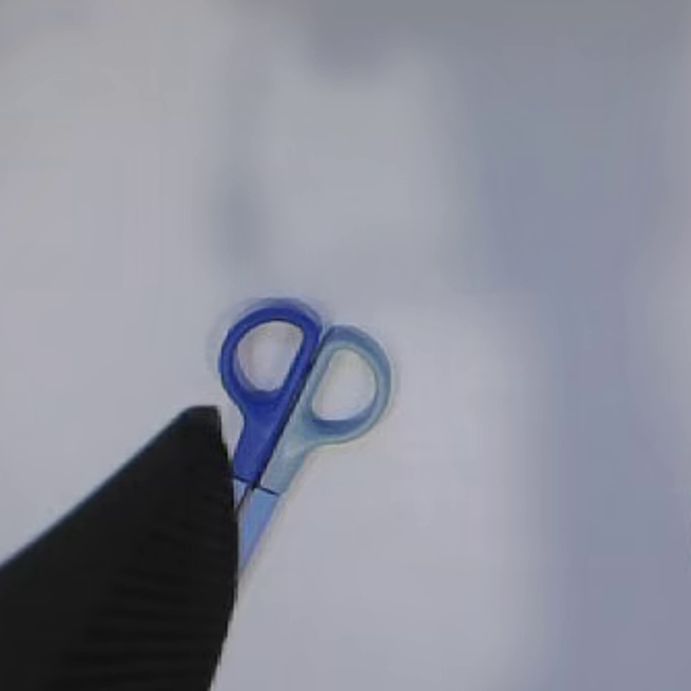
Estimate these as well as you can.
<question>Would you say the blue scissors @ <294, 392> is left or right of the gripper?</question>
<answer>left</answer>
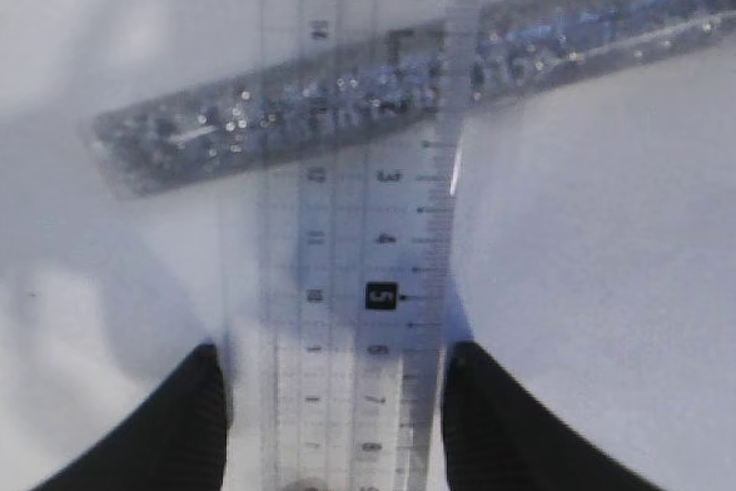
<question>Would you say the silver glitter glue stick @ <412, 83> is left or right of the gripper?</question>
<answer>right</answer>
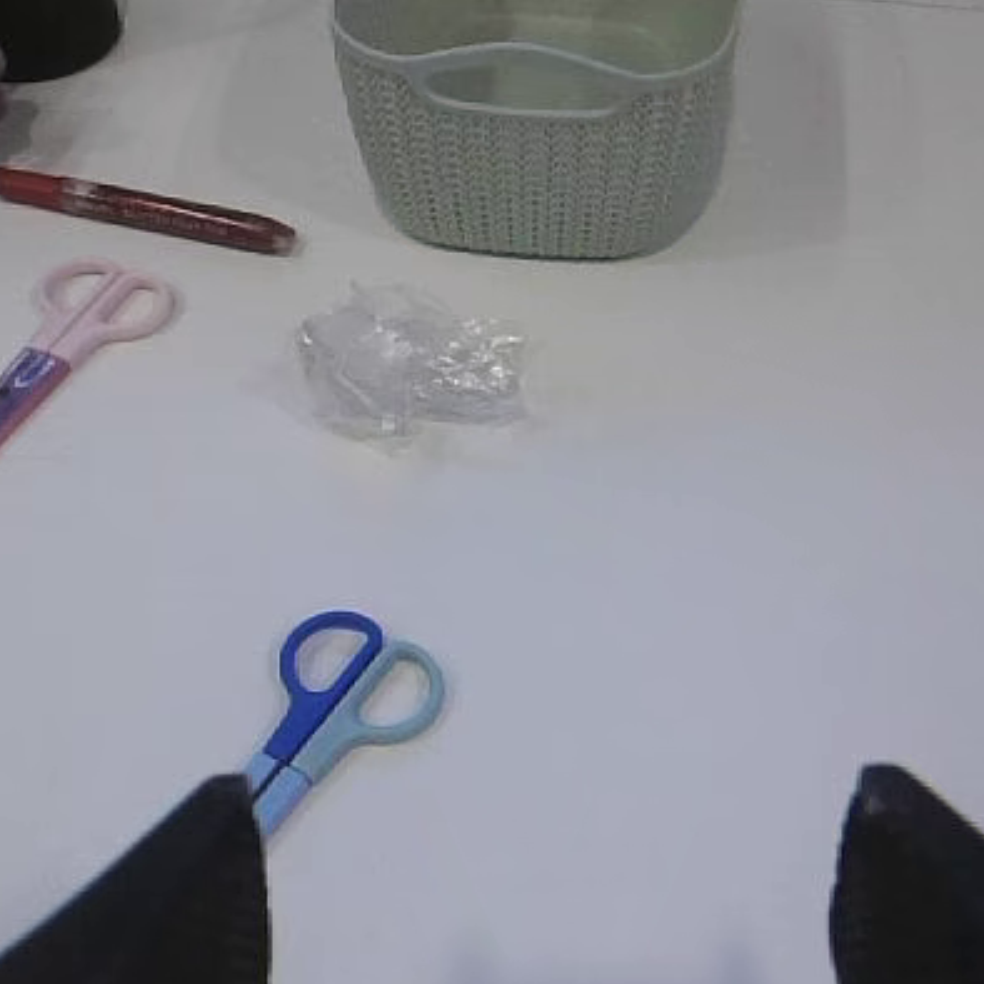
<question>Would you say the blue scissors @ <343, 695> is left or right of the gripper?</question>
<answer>left</answer>
